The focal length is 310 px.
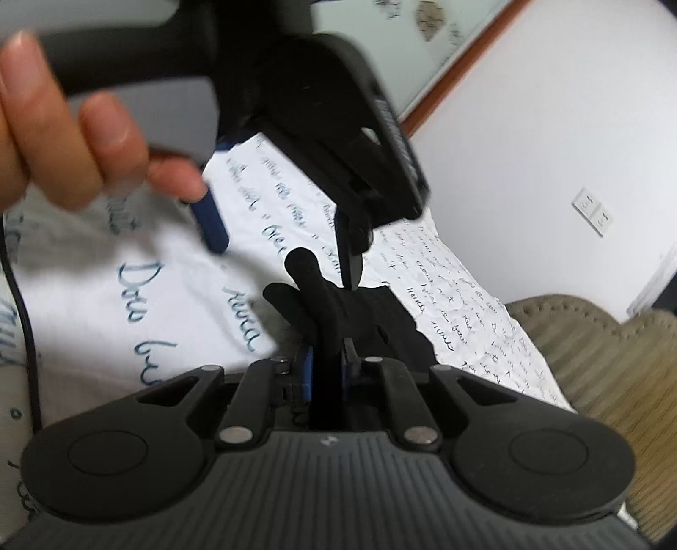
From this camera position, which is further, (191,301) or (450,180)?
(450,180)

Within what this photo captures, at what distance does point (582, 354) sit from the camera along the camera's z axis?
0.828m

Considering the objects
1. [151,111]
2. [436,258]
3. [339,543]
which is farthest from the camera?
[436,258]

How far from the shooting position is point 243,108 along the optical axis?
10.4cm

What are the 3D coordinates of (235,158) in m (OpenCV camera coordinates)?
(-0.110, -0.129, 0.321)

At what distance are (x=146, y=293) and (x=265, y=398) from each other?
0.104 meters

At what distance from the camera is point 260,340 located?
16.9cm

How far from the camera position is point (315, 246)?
301 millimetres

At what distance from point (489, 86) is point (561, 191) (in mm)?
533

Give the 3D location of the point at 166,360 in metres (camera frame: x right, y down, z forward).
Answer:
(-0.074, 0.039, 0.122)

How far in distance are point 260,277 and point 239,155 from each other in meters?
0.196

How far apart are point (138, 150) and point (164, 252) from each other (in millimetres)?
101

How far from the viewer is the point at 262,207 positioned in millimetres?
285

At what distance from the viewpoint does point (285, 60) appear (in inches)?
3.57

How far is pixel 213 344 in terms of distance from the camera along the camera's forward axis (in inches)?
5.76

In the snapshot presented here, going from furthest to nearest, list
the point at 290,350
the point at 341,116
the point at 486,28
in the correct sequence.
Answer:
the point at 486,28 → the point at 290,350 → the point at 341,116

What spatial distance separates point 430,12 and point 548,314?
1.151 meters

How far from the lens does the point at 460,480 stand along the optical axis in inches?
1.71

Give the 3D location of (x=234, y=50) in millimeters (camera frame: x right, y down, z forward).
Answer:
(-36, -80, 88)

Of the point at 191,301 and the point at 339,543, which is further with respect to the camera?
the point at 191,301

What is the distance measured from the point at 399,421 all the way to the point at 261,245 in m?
0.197

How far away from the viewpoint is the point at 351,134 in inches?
4.22

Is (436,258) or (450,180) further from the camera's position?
(450,180)
